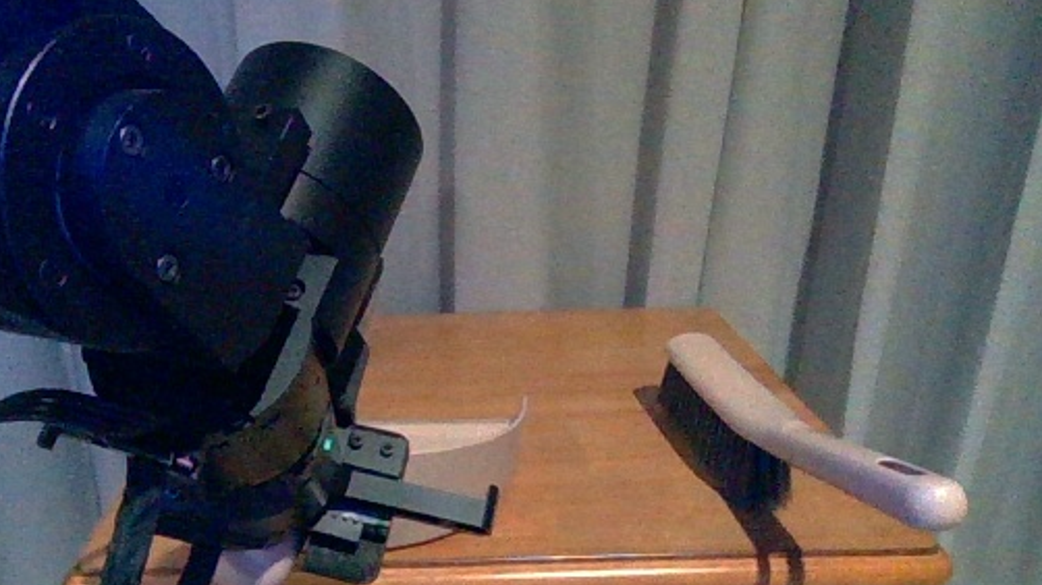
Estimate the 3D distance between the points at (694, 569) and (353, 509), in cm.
24.6
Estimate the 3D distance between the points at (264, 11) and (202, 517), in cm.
54.5
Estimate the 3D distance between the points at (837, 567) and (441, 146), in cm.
48.1
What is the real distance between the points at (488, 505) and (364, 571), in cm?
5.4
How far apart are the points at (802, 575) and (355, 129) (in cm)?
36.8
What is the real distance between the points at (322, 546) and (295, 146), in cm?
16.0
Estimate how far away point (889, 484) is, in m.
0.364
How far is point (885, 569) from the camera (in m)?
0.457
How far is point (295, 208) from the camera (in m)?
0.210
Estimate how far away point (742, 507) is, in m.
0.489
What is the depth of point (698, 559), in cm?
45.3
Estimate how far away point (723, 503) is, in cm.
49.0
